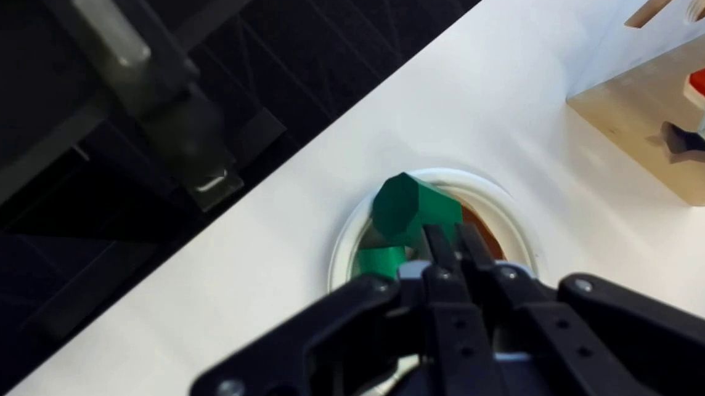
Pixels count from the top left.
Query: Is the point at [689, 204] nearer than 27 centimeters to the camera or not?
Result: No.
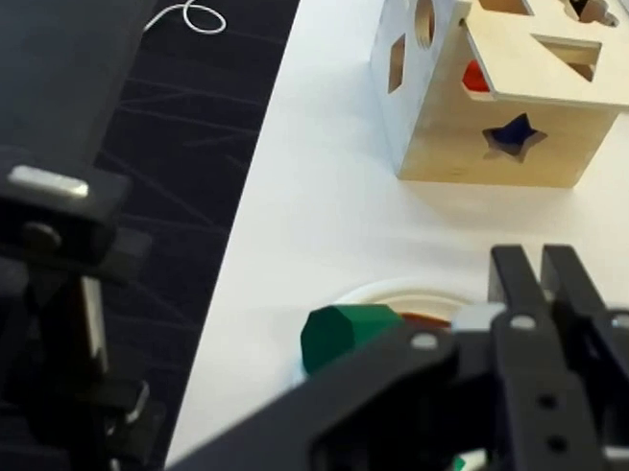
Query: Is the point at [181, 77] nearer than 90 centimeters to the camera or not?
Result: No.
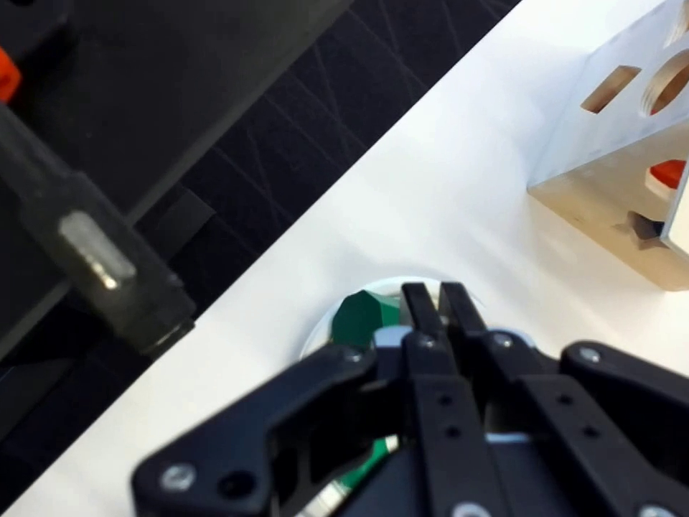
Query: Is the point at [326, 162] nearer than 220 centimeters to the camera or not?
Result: Yes.
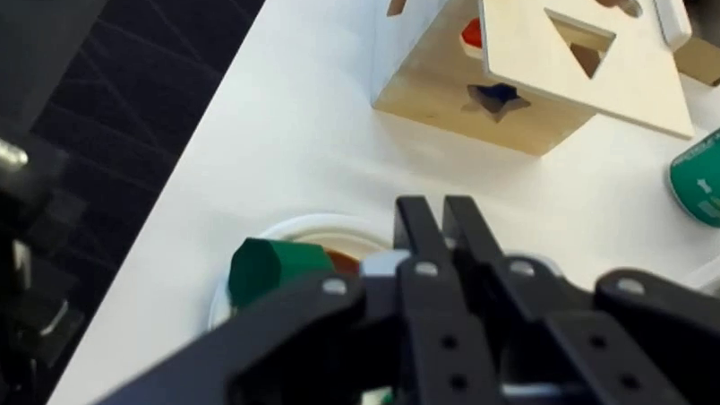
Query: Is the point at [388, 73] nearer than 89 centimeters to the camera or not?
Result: Yes.
